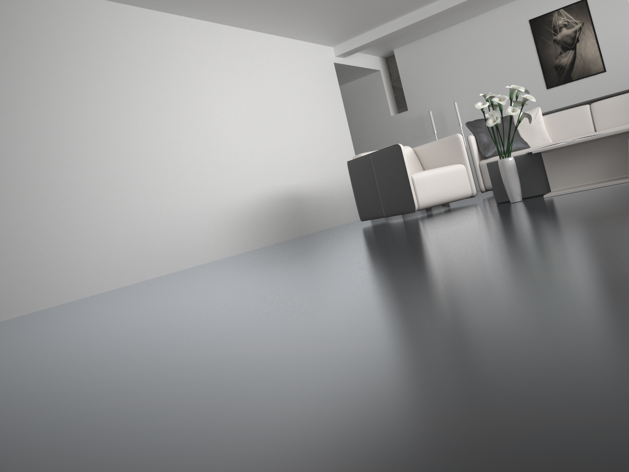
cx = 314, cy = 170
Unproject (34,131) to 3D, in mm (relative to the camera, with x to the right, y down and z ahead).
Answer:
(-2099, -294, 4058)

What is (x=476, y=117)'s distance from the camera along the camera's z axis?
803 centimetres

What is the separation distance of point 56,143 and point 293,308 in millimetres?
3344

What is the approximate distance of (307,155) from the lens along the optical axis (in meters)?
6.75

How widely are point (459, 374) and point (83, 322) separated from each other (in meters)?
2.11

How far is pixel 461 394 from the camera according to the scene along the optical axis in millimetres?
642

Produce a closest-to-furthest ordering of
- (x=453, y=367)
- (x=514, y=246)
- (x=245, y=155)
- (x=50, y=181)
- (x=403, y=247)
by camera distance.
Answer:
1. (x=453, y=367)
2. (x=514, y=246)
3. (x=403, y=247)
4. (x=50, y=181)
5. (x=245, y=155)

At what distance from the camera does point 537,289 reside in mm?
1080

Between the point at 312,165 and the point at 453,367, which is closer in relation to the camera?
the point at 453,367

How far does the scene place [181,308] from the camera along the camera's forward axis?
6.79ft

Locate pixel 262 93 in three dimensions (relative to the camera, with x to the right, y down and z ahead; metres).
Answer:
(-0.61, -0.91, 6.32)

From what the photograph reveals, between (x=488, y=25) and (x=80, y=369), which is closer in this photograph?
(x=80, y=369)

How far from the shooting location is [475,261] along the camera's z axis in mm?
1600

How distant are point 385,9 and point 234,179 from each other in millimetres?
2937

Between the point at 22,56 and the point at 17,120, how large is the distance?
1.69ft

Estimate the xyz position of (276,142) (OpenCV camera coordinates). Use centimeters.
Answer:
(-44, -33, 632)

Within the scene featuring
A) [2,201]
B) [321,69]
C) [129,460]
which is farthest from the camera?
[321,69]

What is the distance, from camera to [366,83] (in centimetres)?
908

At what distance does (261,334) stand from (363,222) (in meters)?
5.05

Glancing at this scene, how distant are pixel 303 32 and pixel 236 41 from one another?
3.62 feet

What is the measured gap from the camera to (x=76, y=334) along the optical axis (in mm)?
2014

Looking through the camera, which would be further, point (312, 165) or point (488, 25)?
point (488, 25)

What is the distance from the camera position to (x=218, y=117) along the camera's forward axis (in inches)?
222
